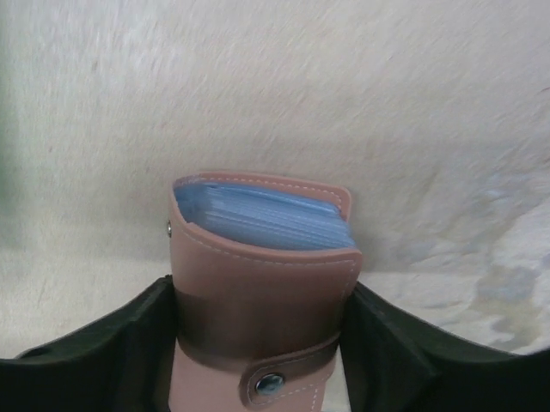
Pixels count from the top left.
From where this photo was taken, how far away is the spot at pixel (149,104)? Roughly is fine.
14 centimeters
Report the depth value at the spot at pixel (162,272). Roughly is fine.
17 centimeters
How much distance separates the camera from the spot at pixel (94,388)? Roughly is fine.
7 centimeters
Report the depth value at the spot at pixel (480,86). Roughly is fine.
13 centimeters
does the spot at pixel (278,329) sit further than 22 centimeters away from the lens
no
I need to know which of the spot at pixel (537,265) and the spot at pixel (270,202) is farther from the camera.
the spot at pixel (537,265)
